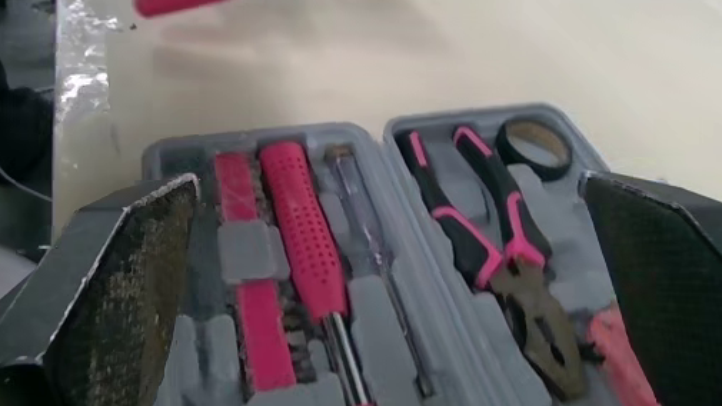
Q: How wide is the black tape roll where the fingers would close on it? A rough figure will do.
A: 0.04 m
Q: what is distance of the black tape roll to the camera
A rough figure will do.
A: 0.31 m
